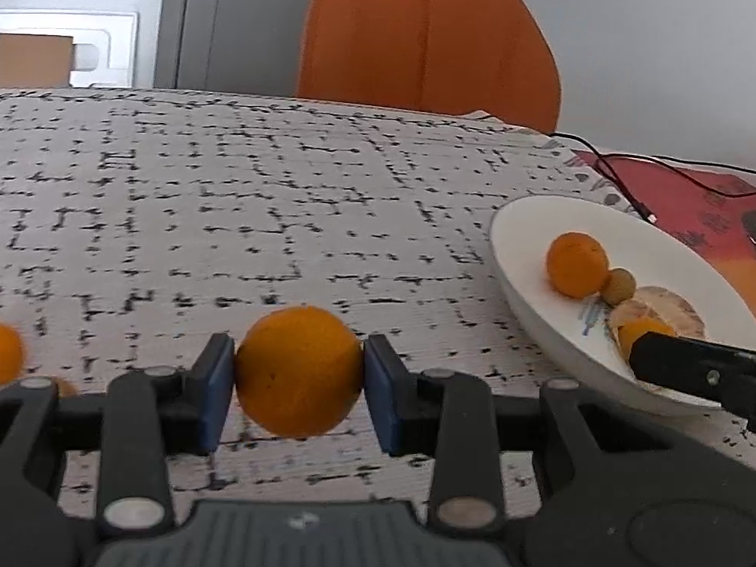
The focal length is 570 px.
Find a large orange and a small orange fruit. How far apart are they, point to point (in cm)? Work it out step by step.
Large orange: at (300, 359), depth ≈ 13.4 cm
Small orange fruit: at (576, 262), depth ≈ 32.2 cm
Offset in the image plane ≈ 16.9 cm
Depth offset = 32.2 - 13.4 = 18.8 cm
Distance = sqrt(offset in the image plane^2 + depth offset^2) = sqrt(16.9^2 + 18.8^2) = 25.3 cm
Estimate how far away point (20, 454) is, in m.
0.068
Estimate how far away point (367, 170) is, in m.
0.443
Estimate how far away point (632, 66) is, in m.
1.031
